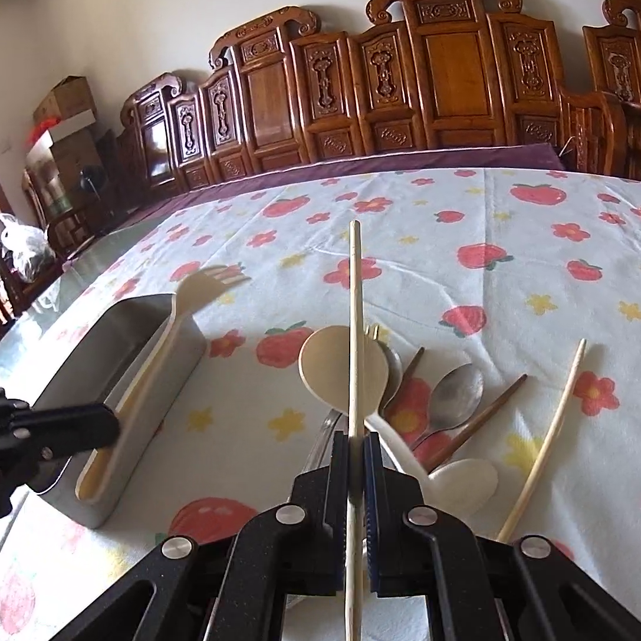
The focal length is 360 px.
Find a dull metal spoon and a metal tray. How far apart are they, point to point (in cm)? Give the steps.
Dull metal spoon: at (452, 397), depth ≈ 20.8 cm
Metal tray: at (153, 401), depth ≈ 24.8 cm
Offset across the image ≈ 21.3 cm
Depth offset = 24.8 − 20.8 = 4.0 cm
Distance = √(offset across the image² + depth offset²) = √(21.3² + 4.0²) = 21.7 cm
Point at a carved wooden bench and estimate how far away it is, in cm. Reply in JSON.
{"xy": [446, 75], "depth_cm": 88.0}
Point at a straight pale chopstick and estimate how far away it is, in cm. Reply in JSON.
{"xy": [355, 370], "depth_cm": 13.8}
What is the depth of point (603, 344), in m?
0.215
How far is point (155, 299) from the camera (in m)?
0.306
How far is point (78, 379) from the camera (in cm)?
27.8
